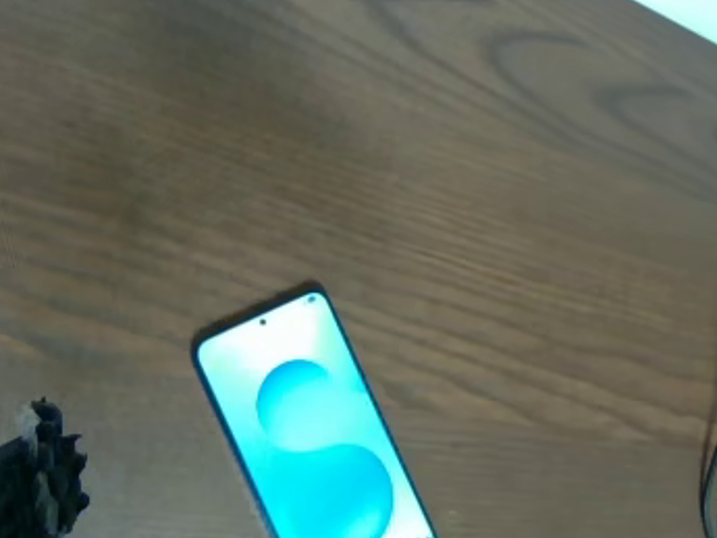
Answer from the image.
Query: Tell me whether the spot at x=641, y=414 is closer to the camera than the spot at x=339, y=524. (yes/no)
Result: No.
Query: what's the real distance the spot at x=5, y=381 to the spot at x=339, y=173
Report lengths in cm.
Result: 19.3 cm.
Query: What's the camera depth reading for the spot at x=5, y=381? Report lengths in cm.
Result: 29.5 cm.
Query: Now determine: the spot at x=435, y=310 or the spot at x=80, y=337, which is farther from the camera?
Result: The spot at x=435, y=310.
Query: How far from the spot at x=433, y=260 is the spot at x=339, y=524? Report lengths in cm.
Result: 15.4 cm.
